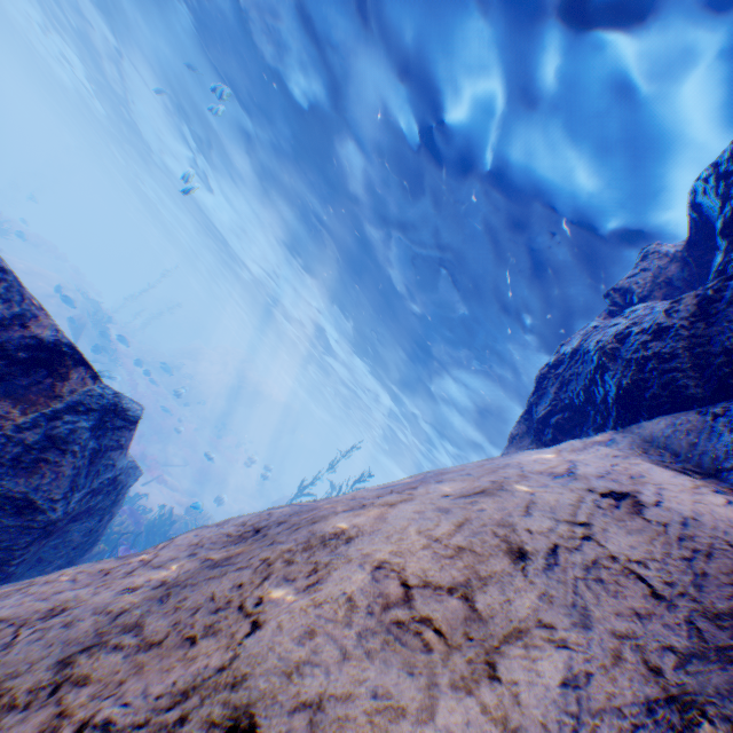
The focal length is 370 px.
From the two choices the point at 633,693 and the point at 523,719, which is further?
the point at 633,693

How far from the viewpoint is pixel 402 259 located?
38.6ft

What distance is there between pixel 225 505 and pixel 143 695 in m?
31.7

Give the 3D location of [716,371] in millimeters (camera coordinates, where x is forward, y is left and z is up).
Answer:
(2795, -2668, -39)

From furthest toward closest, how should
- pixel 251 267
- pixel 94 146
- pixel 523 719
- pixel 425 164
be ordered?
pixel 94 146, pixel 251 267, pixel 425 164, pixel 523 719

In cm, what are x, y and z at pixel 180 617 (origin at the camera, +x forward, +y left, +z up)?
(176, 90, -121)

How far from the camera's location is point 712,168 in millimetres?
3410

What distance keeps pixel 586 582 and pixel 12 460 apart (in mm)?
4249

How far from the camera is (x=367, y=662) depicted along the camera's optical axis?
1.38 meters

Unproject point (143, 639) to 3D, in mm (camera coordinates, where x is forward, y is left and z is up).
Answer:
(1680, 1021, -1252)

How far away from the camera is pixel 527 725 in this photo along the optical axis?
1.23 meters

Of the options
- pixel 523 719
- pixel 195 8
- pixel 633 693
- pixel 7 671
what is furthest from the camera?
pixel 195 8

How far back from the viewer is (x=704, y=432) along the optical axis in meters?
2.68

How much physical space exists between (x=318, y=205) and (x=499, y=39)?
28.3ft

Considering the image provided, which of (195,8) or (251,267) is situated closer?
(195,8)

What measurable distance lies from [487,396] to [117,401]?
1238 cm

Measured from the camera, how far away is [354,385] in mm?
28406

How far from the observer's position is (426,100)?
732 cm

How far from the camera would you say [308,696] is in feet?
4.09

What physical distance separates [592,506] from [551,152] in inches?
251

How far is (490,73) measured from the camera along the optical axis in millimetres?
6121

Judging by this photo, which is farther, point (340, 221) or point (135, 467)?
point (340, 221)

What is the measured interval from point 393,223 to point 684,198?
22.8 ft
